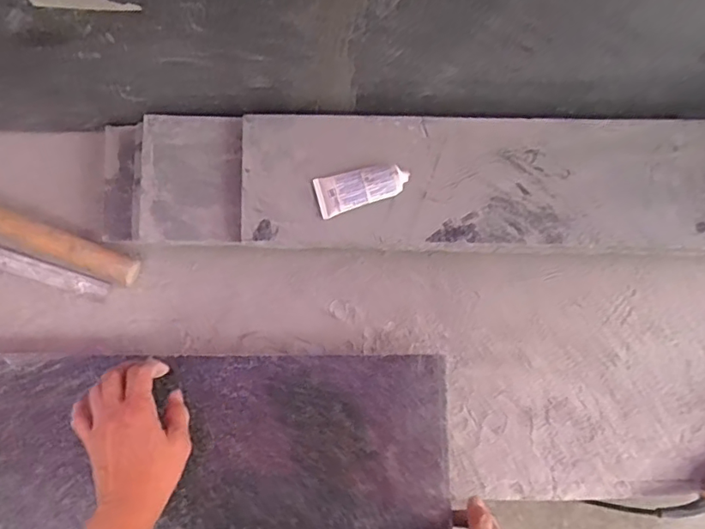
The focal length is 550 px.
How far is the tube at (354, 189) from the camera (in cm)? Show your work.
Opposite edges: (316, 200), (409, 173)
Actual size ≈ 10.3 cm
Apparent size = √((409 - 316)² + (200 - 173)²) = 97 px
Depth = focal length · actual size / apparent size = 550 · 10.3 / 97 = 58.4 cm
